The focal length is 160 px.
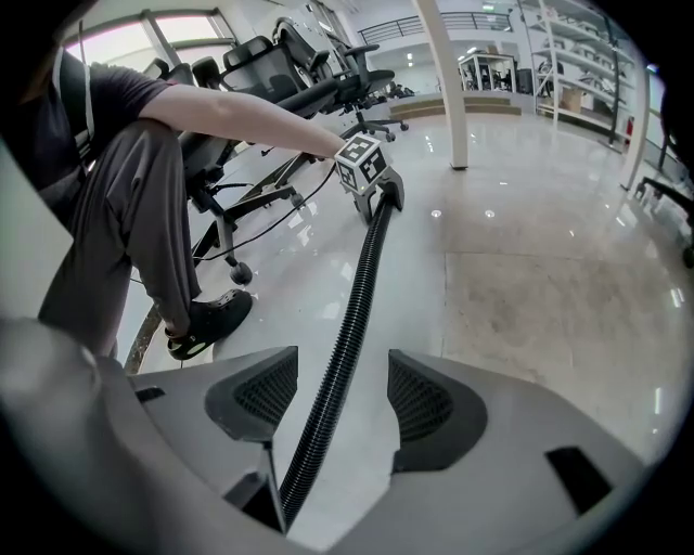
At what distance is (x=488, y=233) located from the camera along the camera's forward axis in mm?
270

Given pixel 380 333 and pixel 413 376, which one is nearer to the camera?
pixel 413 376

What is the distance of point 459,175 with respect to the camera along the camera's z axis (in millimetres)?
428

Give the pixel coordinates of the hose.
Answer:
(354, 314)

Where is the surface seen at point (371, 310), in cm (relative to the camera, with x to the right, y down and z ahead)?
(4.5, 6.4, 27.3)

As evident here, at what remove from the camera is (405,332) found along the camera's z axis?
23.0cm

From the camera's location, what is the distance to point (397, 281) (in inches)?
11.38

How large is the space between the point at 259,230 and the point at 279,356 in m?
0.764

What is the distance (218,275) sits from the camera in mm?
618

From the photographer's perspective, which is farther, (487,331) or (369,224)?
(369,224)

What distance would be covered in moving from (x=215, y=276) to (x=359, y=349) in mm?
729

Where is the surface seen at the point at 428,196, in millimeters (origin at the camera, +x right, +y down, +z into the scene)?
(236, -215, 408)

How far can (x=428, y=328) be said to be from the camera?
219 mm

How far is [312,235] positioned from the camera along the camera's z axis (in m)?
0.492

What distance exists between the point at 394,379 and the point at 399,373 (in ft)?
0.034

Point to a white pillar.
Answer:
(448, 81)

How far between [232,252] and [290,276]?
0.794 ft

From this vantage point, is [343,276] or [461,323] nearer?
[461,323]

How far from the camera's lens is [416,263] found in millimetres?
295
